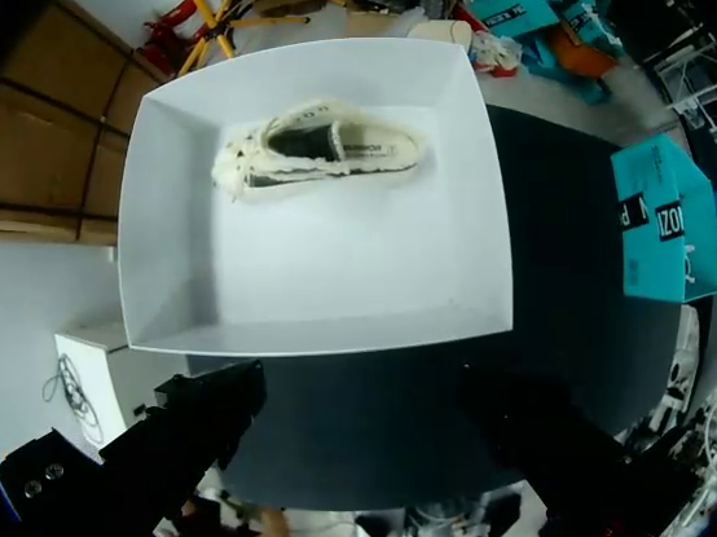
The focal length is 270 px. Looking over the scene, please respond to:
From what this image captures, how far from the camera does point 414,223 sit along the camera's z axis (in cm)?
34.2

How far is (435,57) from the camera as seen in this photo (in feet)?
0.729

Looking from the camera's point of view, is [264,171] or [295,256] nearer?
[264,171]

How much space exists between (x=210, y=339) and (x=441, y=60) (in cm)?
40.1

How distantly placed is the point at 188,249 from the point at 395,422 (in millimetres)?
384

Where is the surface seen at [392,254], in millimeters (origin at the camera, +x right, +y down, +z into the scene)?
(43, -18, 342)

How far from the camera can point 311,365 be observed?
0.347 m

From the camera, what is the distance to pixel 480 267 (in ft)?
0.868

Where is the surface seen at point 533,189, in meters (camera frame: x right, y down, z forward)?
(0.268, -0.122, 0.345)

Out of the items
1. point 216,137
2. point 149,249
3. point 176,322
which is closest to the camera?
point 149,249

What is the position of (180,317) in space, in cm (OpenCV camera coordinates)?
(-23.7, 6.5, 30.5)

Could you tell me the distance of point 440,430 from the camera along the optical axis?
1.140ft

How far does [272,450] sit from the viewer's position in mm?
349

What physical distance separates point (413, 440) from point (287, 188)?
39.8 centimetres

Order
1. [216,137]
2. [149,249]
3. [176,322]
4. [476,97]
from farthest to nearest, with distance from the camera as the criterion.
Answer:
[216,137], [176,322], [149,249], [476,97]

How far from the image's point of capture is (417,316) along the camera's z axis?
1.004 feet

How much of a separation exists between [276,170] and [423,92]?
21.4 cm

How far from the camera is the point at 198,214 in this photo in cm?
34.0

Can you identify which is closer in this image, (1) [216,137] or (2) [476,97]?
(2) [476,97]

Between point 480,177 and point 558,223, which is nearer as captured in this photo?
point 480,177

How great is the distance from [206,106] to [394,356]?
16.10 inches

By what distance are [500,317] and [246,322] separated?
30.7cm

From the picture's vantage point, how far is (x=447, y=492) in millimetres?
348
